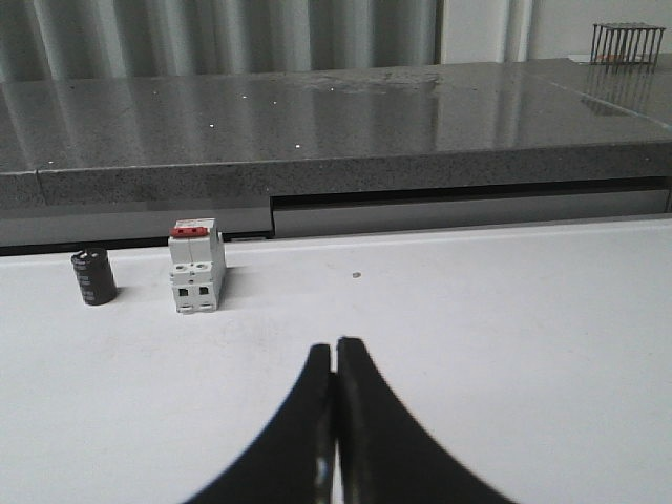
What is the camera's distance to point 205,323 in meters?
0.45

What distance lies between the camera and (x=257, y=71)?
1.04 metres

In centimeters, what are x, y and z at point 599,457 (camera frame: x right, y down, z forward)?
(16.0, 13.1, 31.4)

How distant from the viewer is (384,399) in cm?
8.7

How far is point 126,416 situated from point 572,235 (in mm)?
476

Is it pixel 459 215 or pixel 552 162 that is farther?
pixel 459 215

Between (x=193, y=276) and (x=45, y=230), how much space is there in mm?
239

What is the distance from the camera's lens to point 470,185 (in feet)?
1.82

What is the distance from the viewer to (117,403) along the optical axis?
36.7cm

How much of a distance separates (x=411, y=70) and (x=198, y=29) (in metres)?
0.42

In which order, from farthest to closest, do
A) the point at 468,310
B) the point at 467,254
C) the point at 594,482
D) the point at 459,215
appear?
the point at 459,215 > the point at 467,254 > the point at 468,310 > the point at 594,482

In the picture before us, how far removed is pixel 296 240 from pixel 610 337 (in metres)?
0.32

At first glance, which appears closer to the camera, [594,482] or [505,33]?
[594,482]

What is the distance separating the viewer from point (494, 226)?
1.965 feet

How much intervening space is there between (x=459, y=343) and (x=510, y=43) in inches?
33.93

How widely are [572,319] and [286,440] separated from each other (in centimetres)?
41.9

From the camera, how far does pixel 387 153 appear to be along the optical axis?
53.9 cm

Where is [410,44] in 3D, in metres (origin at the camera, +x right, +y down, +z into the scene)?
(0.157, -0.396, 1.054)

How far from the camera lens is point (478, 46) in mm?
1069

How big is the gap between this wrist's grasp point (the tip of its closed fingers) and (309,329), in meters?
0.32

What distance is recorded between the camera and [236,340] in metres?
0.42

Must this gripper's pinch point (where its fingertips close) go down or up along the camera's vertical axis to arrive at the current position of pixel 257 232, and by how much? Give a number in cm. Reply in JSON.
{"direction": "up", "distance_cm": 4.0}

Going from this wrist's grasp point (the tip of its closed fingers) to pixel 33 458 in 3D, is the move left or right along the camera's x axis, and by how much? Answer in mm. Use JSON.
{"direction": "left", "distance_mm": 191}

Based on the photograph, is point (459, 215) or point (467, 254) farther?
point (459, 215)

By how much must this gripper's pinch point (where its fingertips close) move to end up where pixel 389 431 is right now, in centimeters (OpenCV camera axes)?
(0.5, -0.4, -4.0)

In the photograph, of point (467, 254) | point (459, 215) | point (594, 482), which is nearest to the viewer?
point (594, 482)

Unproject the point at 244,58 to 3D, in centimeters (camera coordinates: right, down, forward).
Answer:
(-17.3, -35.5, 101.7)
